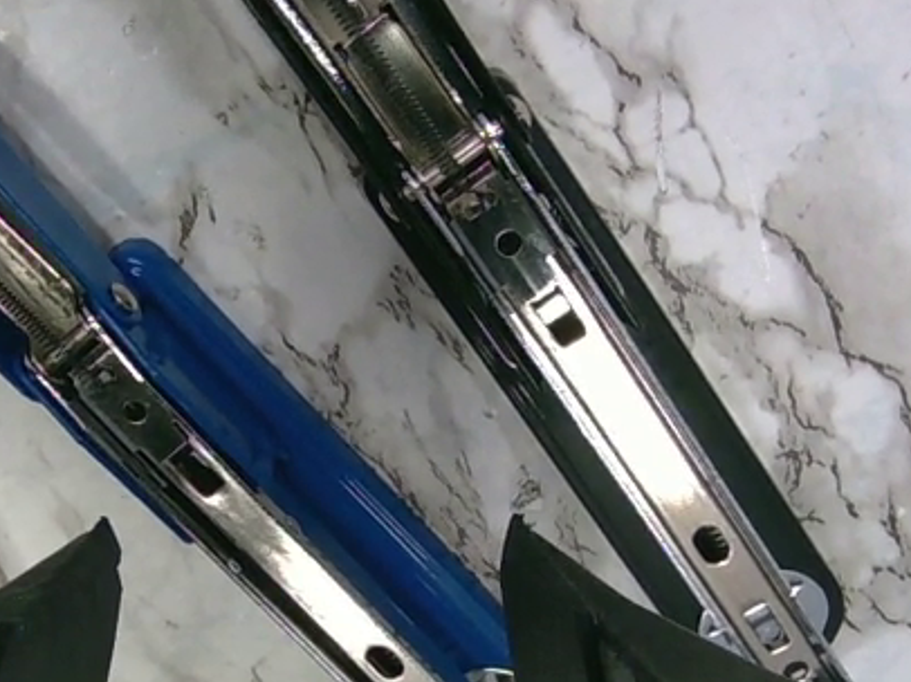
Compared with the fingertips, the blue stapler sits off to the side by 34 mm left.
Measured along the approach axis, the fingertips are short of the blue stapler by 27 mm.
